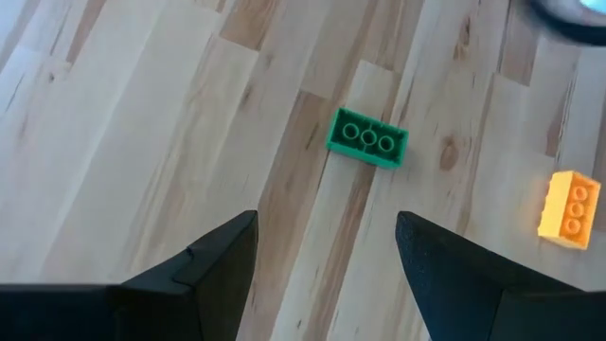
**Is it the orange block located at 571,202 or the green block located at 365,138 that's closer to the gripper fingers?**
green block

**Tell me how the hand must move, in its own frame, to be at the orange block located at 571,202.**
232 mm right, 64 mm down and 156 mm forward

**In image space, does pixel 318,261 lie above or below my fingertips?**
below

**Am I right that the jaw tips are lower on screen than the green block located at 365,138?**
yes

